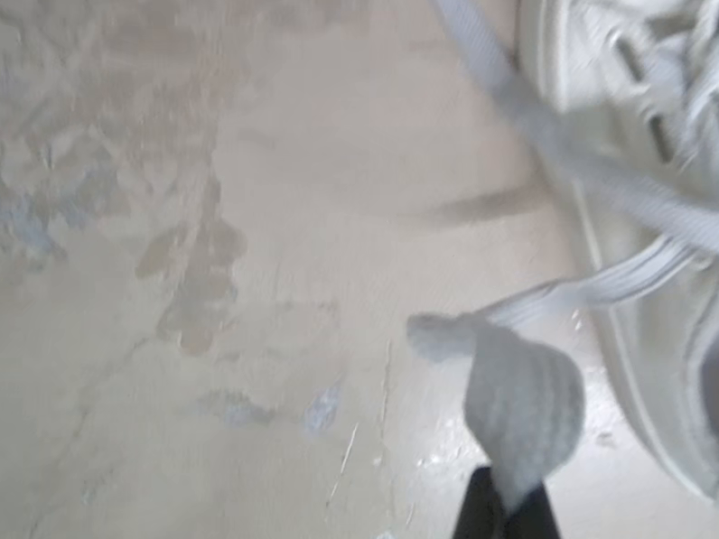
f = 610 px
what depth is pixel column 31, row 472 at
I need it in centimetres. 33.3 centimetres
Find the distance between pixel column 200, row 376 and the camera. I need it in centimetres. 30.9 centimetres
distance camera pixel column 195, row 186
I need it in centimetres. 28.8 centimetres
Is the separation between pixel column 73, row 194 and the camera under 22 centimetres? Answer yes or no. No
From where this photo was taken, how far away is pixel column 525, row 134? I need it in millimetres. 256 millimetres
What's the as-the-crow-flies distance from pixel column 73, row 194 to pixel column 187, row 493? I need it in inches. 5.3 inches
